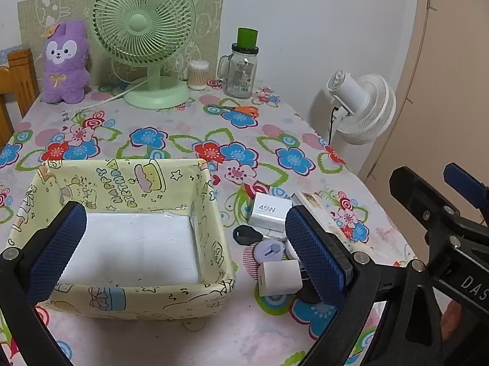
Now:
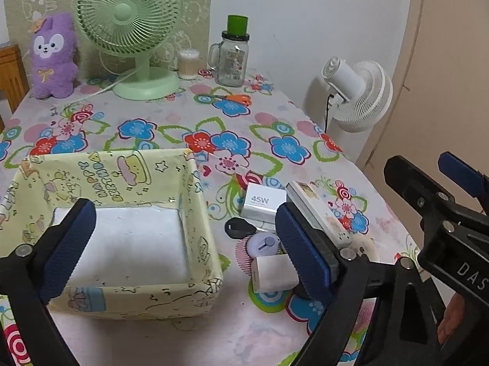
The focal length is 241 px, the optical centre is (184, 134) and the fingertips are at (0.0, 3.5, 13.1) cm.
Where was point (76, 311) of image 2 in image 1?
[95, 310]
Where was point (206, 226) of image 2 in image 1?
[220, 232]
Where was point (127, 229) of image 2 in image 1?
[139, 234]
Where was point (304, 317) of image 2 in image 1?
[306, 320]
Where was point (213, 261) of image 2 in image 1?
[227, 264]
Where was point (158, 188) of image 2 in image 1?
[171, 196]
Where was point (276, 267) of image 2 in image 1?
[282, 272]
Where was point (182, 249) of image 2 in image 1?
[193, 254]
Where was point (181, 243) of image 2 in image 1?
[192, 248]
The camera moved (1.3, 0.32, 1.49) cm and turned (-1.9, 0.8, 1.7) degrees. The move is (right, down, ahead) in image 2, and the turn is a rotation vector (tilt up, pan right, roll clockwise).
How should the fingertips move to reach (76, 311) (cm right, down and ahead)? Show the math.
In image 1: (95, 310)
Lens distortion: too large to triangulate
Estimated depth ≈ 13.2 cm
Right of the camera ≈ -8.2 cm
Down from the camera ≈ 13.5 cm
Offset = (right, down, depth) - fingertips = (-8.2, 13.5, 13.2) - (0.0, 3.5, 13.1) = (-8.2, 10.0, 0.1) cm
Would the fingertips close on that exact spot? no
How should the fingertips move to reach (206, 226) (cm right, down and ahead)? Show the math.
In image 1: (220, 232)
Lens distortion: too large to triangulate
Estimated depth ≈ 18.0 cm
Right of the camera ≈ 1.7 cm
Down from the camera ≈ 7.3 cm
Offset = (right, down, depth) - fingertips = (1.7, 7.3, 18.0) - (0.0, 3.5, 13.1) = (1.7, 3.8, 4.9) cm
Would the fingertips close on that exact spot? no
